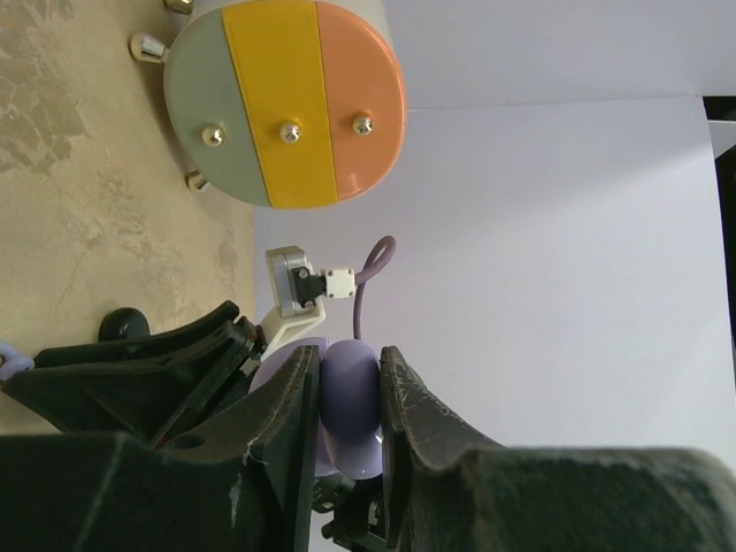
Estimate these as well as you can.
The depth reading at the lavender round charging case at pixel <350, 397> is 135 mm.
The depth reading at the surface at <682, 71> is 819 mm.
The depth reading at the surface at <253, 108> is 433 mm.
